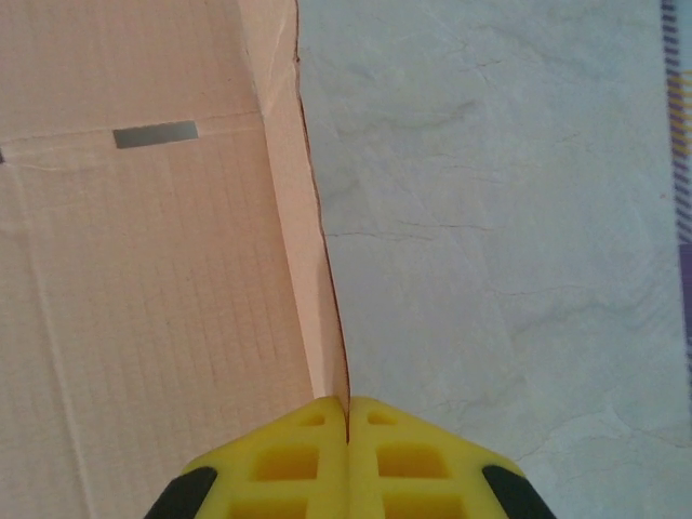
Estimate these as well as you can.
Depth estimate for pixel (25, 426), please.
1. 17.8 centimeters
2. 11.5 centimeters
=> 2.
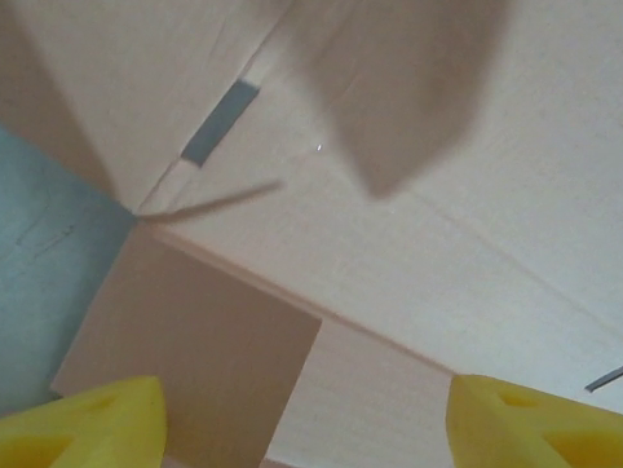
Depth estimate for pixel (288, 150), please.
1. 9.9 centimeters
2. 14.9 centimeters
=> 1.
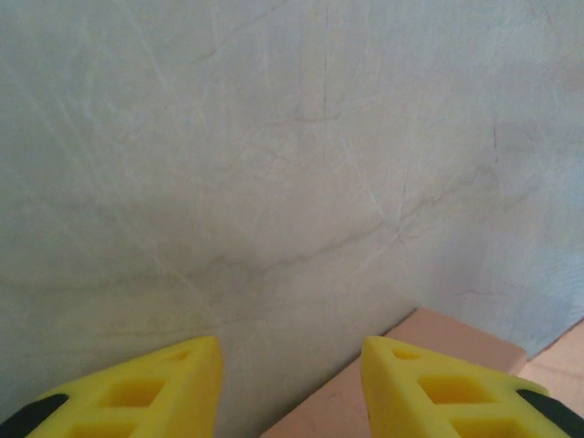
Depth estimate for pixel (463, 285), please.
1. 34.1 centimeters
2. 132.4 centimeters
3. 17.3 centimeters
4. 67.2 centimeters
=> 3.
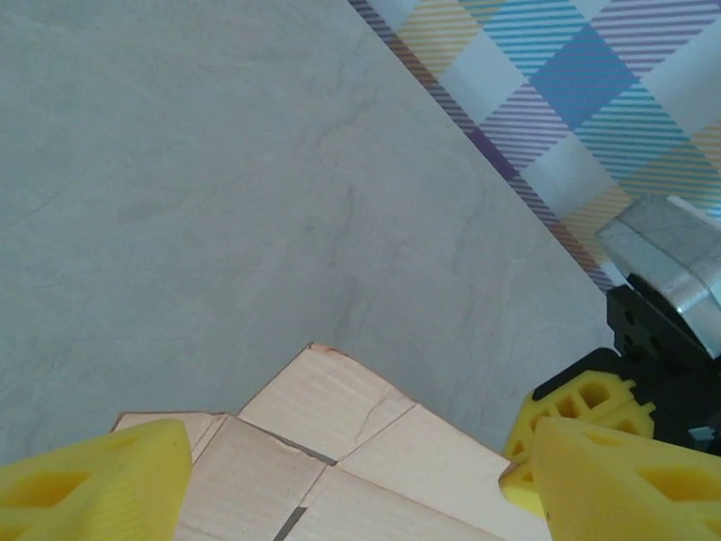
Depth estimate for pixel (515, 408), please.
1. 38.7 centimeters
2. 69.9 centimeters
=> 1.
